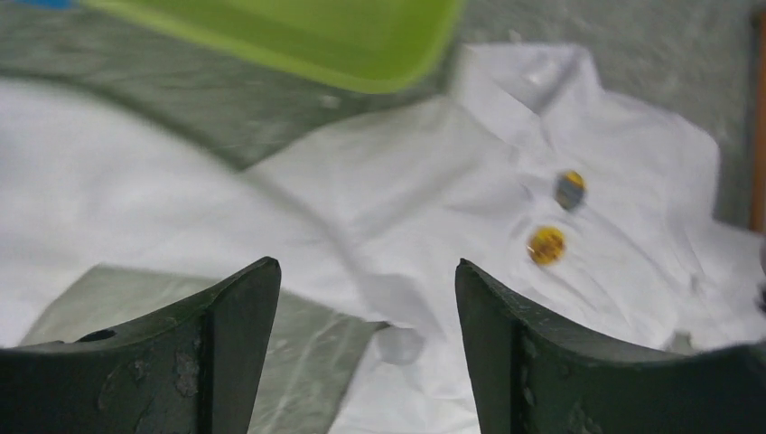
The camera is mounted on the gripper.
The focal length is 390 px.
What advance is still needed to bring the fingertips level with the collar?
28.6 cm
Is the collar to the gripper's left or to its right?
Right
